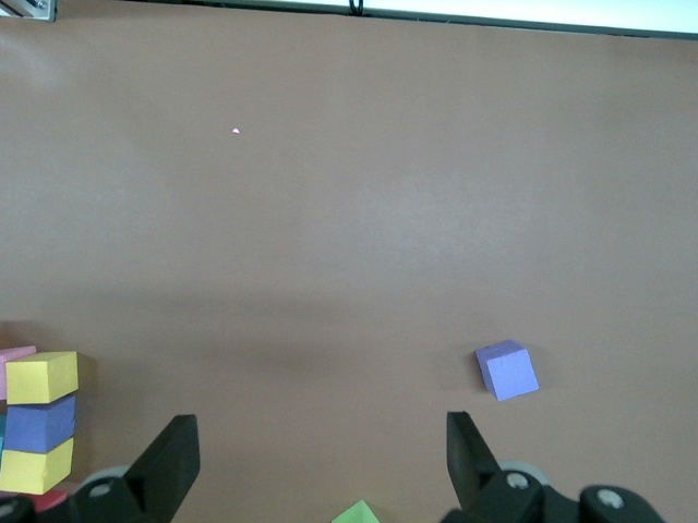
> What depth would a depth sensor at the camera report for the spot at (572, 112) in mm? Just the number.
617
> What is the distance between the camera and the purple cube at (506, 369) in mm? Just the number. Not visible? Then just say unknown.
575
